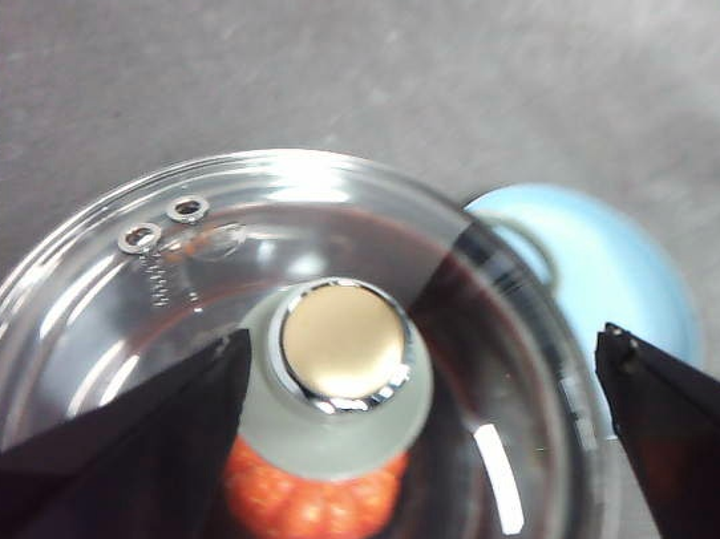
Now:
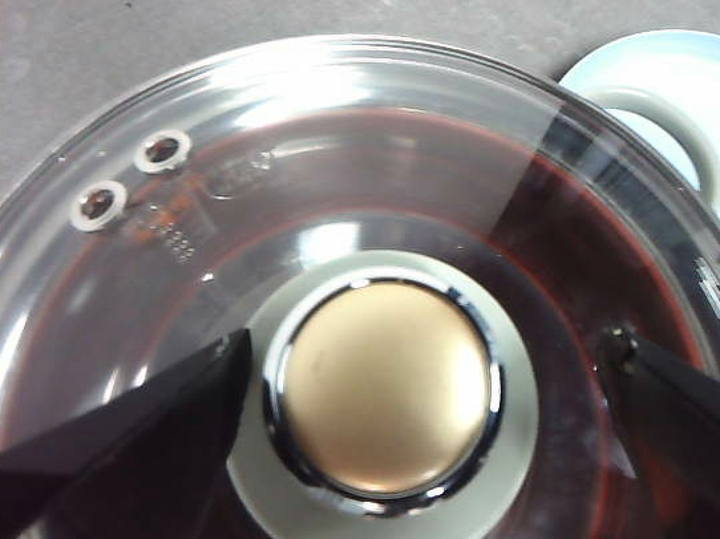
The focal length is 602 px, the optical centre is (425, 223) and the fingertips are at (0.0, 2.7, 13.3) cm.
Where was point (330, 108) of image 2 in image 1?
[301, 201]
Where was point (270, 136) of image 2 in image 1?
[258, 213]
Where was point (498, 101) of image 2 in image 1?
[425, 214]
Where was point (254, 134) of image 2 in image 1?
[248, 210]
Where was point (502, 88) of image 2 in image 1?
[429, 205]
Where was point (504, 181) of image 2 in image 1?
[422, 272]
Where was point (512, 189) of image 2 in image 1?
[427, 279]
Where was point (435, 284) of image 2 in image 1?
[377, 295]
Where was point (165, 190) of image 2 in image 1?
[182, 236]
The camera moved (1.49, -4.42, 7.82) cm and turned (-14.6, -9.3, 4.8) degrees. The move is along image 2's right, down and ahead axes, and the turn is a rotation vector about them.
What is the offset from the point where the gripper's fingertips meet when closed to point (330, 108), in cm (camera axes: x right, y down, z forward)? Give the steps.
Match in image 1: (301, 201)
Lens distortion: small
Corrected for the turn = (301, 201) rotated by (14.6, 9.3, -4.8) degrees = (390, 51)
Disparity in x = 390 - 330 = 60 px
Pixels from centre = 390 - 425 = -35 px
Depth = (focal length · move right - pixels from centre · move ahead) / disparity = (602 · 1.49 - (-35) · 7.82) / 60 = (896.98 - (-273.7)) / 60 = 1170.68 / 60 = 19.5 cm
Right of the camera = (x - centre x) · depth / focal length = (330 - 425) · 19.5 / 602 = -3.1 cm
Down from the camera = (y - centre y) · depth / focal length = (108 - 223) · 19.5 / 602 = -3.7 cm
From the fingertips = (right, down, depth) - fingertips = (-3.1, -3.7, 19.5) - (0.0, 2.7, 13.3) = (-3.1, -6.4, 6.2) cm
Is that point where the fingertips would close? no
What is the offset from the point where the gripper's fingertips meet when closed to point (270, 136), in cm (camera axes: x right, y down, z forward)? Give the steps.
Match in image 1: (258, 213)
Lens distortion: small
Corrected for the turn = (258, 213) rotated by (14.6, 9.3, -4.8) degrees = (349, 68)
Disparity in x = 349 - 270 = 79 px
Pixels from centre = 349 - 425 = -76 px
Depth = (focal length · move right - pixels from centre · move ahead) / disparity = (602 · 1.49 - (-76) · 7.82) / 79 = (896.98 - (-594.32)) / 79 = 1491.3 / 79 = 18.9 cm
Right of the camera = (x - centre x) · depth / focal length = (270 - 425) · 18.9 / 602 = -4.9 cm
Down from the camera = (y - centre y) · depth / focal length = (136 - 223) · 18.9 / 602 = -2.7 cm
From the fingertips = (right, down, depth) - fingertips = (-4.9, -2.7, 18.9) - (0.0, 2.7, 13.3) = (-4.9, -5.4, 5.6) cm
Is that point where the fingertips would close? no
